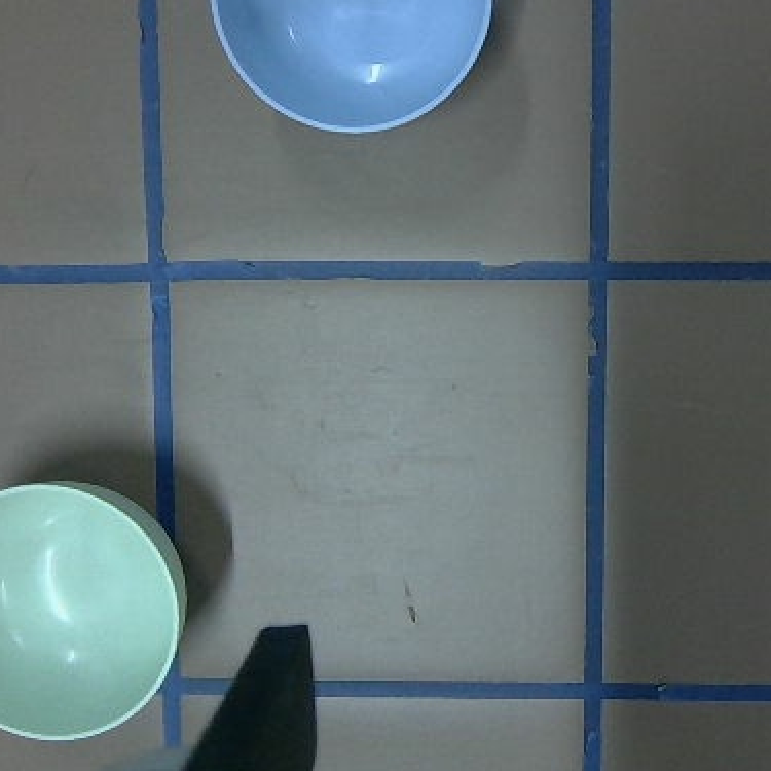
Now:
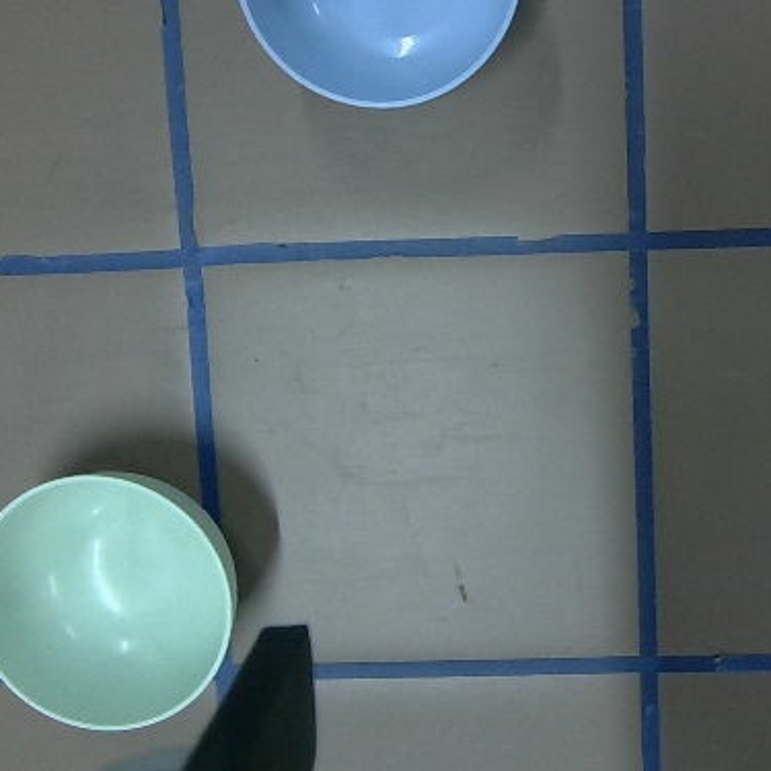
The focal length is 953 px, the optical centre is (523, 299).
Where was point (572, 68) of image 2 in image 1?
[540, 100]
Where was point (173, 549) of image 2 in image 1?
[127, 561]
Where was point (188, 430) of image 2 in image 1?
[146, 443]
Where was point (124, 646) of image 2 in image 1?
[71, 656]
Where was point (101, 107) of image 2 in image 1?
[75, 120]
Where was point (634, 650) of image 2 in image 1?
[579, 676]
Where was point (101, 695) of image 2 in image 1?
[47, 705]
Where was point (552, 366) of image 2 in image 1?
[510, 391]
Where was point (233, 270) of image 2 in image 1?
[200, 286]
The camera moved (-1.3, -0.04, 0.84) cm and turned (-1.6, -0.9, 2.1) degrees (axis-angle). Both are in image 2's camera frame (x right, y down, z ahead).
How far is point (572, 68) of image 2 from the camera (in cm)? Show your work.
Same point in image 1: (540, 100)
Lens distortion: small
Without the rotation = (540, 100) rotated by (1.6, 0.9, -2.1) degrees = (547, 71)
Disparity in x = 547 − 572 = -25 px
Pixels from centre = 547 − 523 = 24 px
Depth = (focal length × move right − pixels from centre × move ahead) ÷ disparity = (953 × (-1.3) − 24 × 0.84) ÷ (-25) = (-1238.9 − 20.16) ÷ (-25) = -1259.06 ÷ (-25) = 50.4 cm
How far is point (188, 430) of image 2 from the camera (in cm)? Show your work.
Same point in image 1: (146, 443)
Lens distortion: small
Without the rotation = (146, 443) rotated by (1.6, 0.9, -2.1) degrees = (170, 428)
Disparity in x = 170 − 188 = -18 px
Pixels from centre = 170 − 523 = -353 px
Depth = (focal length × move right − pixels from centre × move ahead) ÷ disparity = (953 × (-1.3) − (-353) × 0.84) ÷ (-18) = (-1238.9 − (-296.52)) ÷ (-18) = -942.38 ÷ (-18) = 52.4 cm
